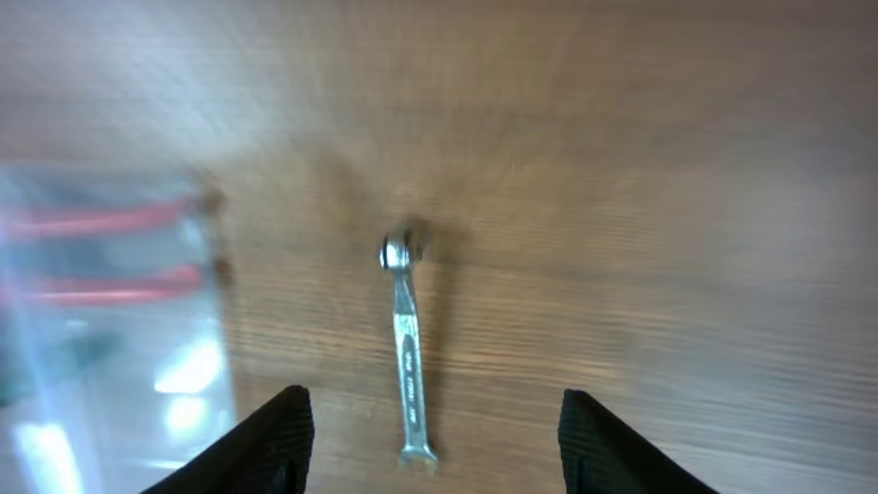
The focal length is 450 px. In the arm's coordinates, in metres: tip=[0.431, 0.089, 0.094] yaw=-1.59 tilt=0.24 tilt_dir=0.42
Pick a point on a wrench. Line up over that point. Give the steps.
Wrench: at (401, 253)
Going straight down, the gripper lands at: (461, 271)
Gap right in the image ≈ -0.025 m
Gap up in the image ≈ 0.011 m
Image right, in the arm's axes = (cos(yaw), sin(yaw)) = (cos(-1.59), sin(-1.59)) = (-0.019, -1.000)
Image up, in the arm's axes = (-sin(yaw), cos(yaw)) = (1.000, -0.019)
Move = gap right × image right + gap up × image up = -0.025 × (-0.019, -1.000) + 0.011 × (1.000, -0.019) = (0.011, 0.025) m
New position = tip + move = (0.431, 0.089) + (0.011, 0.025) = (0.442, 0.114) m
Length of the move = √(0.011² + 0.025²) = 0.027 m
Lined up to begin with (within 0.02 m)? 0.027 ≥ 0.02, so no
